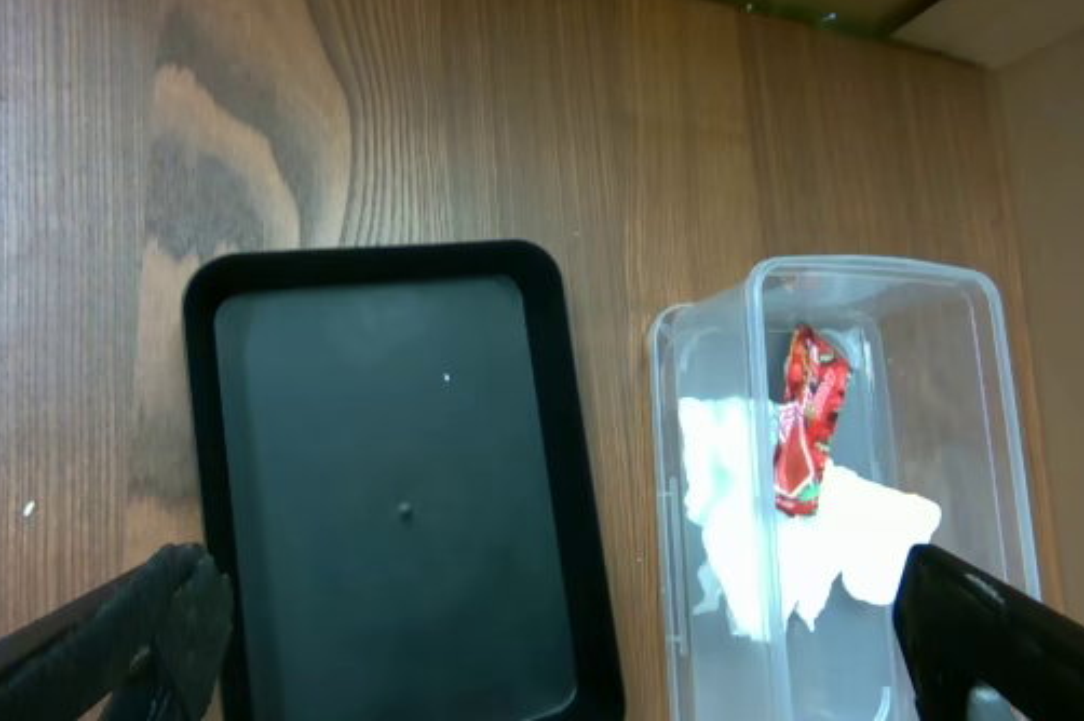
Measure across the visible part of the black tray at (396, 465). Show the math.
Real span ~ 19.9 cm
Edges: (203, 509), (588, 470)
Span in pixels = sqrt((588 - 203)**2 + (509 - 470)**2) = 387 px
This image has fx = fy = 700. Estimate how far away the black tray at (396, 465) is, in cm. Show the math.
Distance from the camera = focal length * real span / span in pixels = 700 * 19.9 / 387 = 36.0 cm
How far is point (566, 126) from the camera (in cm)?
44.5
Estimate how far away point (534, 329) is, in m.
0.41
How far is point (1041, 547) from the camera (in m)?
0.55
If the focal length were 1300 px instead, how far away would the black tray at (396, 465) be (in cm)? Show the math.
Distance from the camera = focal length * real span / span in pixels = 1300 * 19.9 / 387 = 66.8 cm
